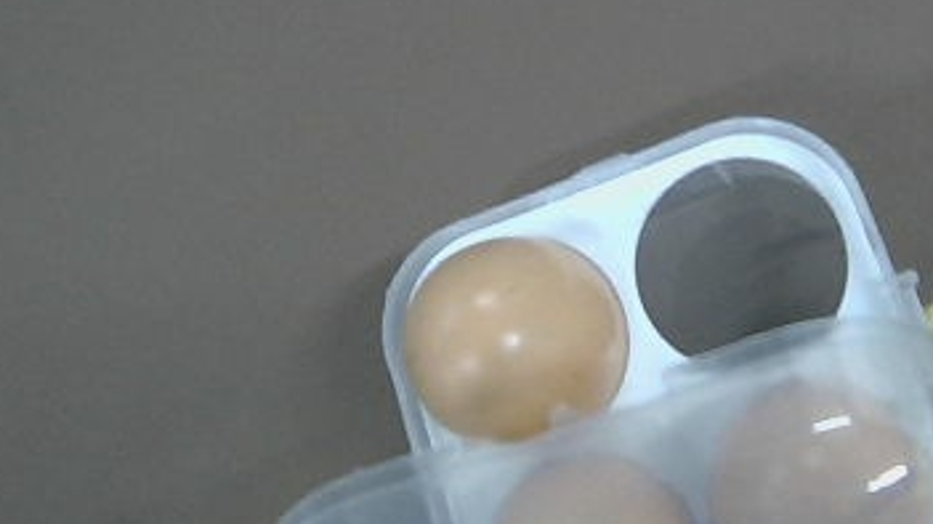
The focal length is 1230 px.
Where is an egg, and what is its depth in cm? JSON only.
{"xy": [514, 323], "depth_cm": 23.0}
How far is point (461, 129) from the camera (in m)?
0.300
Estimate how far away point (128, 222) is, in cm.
31.8
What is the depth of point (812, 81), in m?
0.280
